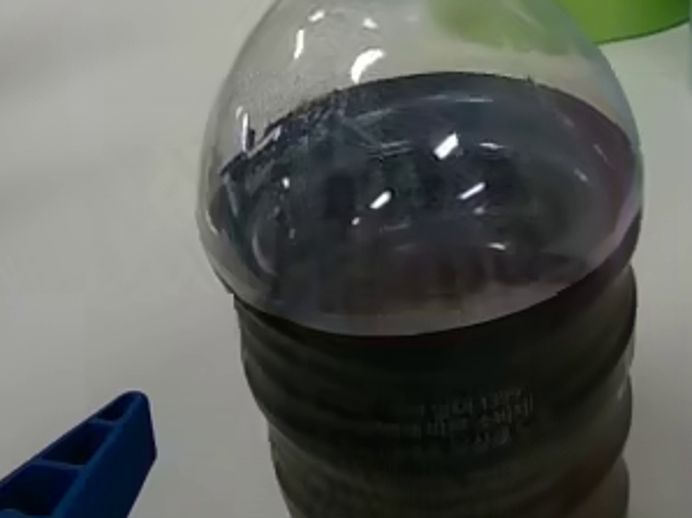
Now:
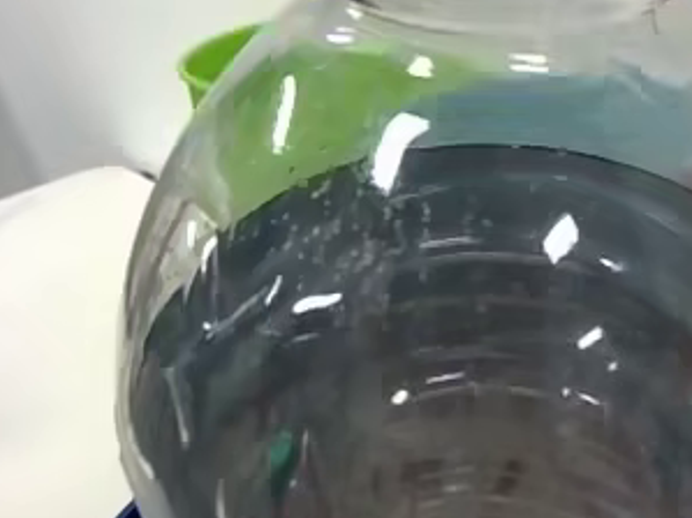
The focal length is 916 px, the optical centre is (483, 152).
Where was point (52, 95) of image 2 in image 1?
out of view
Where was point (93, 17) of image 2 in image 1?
out of view
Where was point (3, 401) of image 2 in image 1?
[124, 7]
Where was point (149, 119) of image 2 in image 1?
out of view
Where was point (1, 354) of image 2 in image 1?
out of view
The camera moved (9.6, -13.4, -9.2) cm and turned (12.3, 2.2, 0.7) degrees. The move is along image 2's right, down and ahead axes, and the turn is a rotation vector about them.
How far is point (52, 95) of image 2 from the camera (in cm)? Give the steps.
Same point in image 1: out of view, so can't triangulate
Estimated depth ~ 101.3 cm
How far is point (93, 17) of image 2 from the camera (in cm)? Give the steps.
Same point in image 1: out of view, so can't triangulate
Estimated depth ~ 88.1 cm
